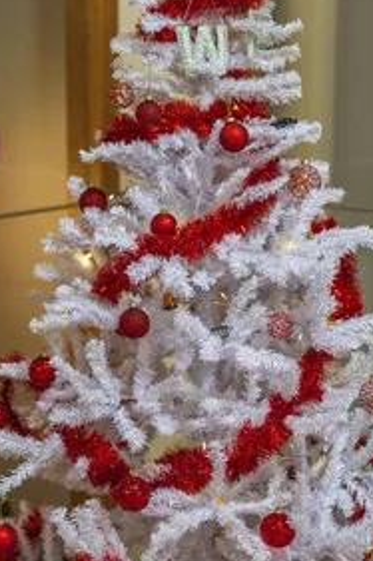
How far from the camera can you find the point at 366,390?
11.8 ft

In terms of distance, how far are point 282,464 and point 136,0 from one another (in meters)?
1.03

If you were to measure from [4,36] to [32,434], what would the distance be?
3.85 ft

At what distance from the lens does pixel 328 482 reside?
352 cm

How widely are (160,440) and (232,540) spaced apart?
85 cm

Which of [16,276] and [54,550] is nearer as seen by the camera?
[54,550]

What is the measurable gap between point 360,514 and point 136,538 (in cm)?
49

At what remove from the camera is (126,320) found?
11.2 feet

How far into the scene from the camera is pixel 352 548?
356 centimetres

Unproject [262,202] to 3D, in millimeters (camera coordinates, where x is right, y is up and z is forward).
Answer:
(158, 163, 3483)

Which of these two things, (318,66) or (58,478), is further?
(318,66)

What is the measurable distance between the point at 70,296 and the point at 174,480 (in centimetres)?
44

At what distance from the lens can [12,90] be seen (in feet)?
14.2

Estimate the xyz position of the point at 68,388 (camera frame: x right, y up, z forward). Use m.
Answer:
(-0.25, -0.23, 3.52)

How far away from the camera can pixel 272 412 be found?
137 inches

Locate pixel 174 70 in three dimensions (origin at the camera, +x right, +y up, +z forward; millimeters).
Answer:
(-25, 445, 3529)

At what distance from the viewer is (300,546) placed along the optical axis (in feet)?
11.6

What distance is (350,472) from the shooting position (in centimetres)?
362

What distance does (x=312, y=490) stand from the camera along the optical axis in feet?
11.7

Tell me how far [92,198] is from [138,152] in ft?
0.53

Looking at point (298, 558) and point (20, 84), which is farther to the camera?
point (20, 84)
